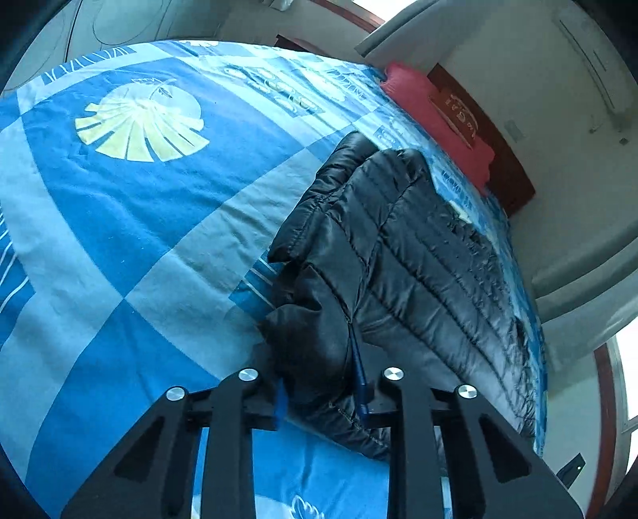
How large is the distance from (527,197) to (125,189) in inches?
80.73

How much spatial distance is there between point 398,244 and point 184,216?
0.496ft

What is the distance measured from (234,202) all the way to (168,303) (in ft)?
0.273

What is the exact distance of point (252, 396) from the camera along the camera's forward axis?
2.74 inches

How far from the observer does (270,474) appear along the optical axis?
92mm

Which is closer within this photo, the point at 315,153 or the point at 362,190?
the point at 362,190

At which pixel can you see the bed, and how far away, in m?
(120, 239), 0.100 m

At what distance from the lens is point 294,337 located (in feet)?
0.326

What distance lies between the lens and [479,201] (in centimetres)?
92.7

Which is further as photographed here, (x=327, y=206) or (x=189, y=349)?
(x=327, y=206)

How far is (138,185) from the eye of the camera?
118 millimetres

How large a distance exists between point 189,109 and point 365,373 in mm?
250

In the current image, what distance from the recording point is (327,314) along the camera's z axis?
10.8 centimetres

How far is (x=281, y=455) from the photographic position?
0.101 m

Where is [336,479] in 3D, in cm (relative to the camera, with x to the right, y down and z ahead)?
(0.9, 12.8, 10.7)

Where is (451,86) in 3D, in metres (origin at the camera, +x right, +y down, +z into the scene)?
(0.825, -1.155, 1.079)

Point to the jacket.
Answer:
(418, 255)

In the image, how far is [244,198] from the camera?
164mm

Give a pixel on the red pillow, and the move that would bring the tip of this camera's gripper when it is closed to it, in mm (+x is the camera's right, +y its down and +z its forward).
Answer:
(434,115), offset (568, -806, 841)
